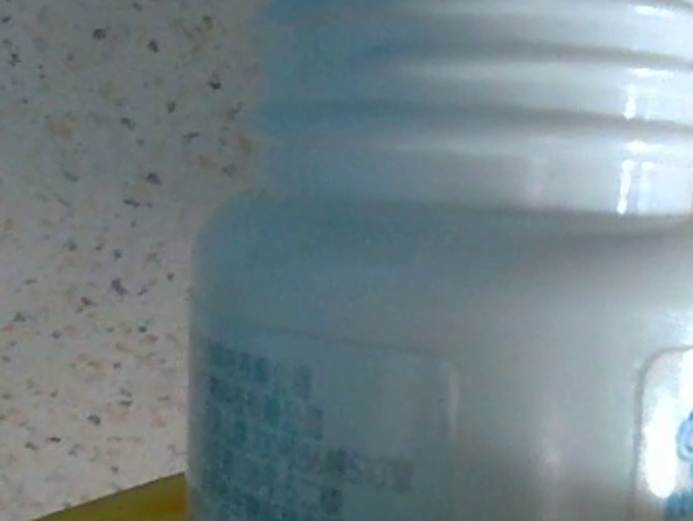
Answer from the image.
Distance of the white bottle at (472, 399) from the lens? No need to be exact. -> I'd say 5 centimeters.
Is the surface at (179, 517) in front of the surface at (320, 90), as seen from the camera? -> No
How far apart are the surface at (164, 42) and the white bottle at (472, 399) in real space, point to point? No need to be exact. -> roughly 9 centimeters
